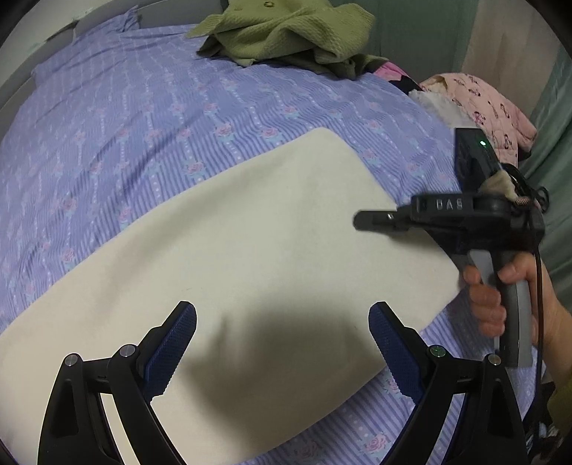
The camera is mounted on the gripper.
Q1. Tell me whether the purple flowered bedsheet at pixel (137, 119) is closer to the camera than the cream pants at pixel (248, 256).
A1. no

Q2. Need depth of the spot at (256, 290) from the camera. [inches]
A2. 7.3 in

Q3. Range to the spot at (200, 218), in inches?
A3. 8.3 in

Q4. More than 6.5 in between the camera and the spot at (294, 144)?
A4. yes

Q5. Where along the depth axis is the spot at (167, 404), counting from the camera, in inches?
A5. 5.2 in

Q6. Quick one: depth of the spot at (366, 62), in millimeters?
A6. 409 mm

